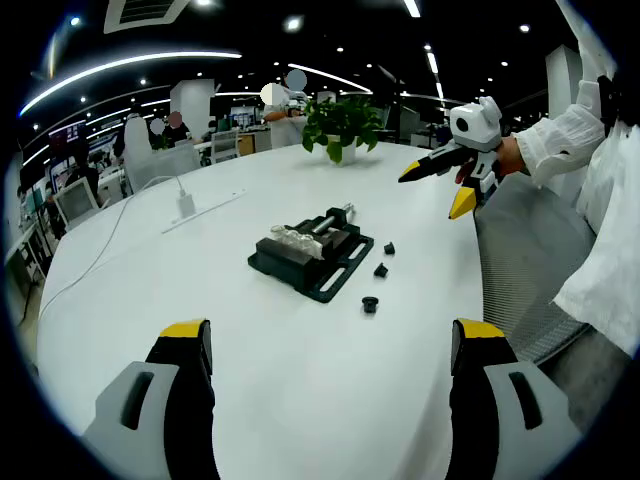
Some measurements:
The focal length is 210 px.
The camera is separated from the surface at (284, 319) by 0.211 meters.
In this image, the depth of the stoppers at (380, 270) is roughly 0.269 meters.
The image puts the vise at (311, 250) at a depth of 0.252 meters.
